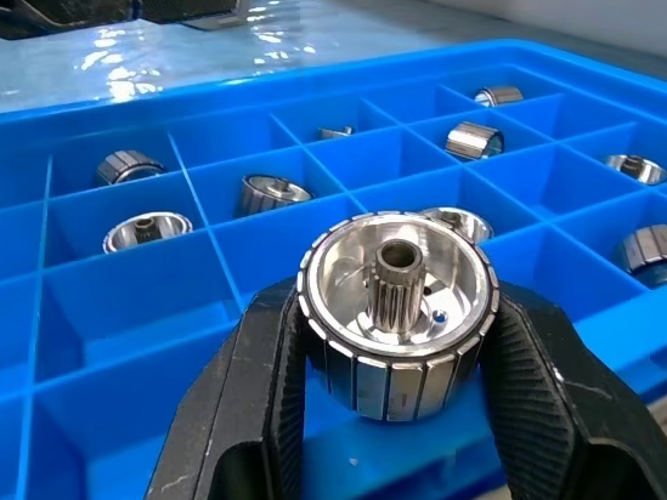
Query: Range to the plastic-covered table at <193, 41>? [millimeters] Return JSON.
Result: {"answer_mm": 589}
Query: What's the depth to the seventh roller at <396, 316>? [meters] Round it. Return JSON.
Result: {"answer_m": 0.08}
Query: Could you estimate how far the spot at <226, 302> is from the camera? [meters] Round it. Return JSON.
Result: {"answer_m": 0.18}
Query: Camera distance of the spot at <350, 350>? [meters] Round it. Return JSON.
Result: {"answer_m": 0.08}
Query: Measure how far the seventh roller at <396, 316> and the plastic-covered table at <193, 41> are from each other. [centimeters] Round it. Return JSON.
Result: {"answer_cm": 61}
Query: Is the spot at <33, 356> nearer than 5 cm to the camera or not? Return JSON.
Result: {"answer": false}
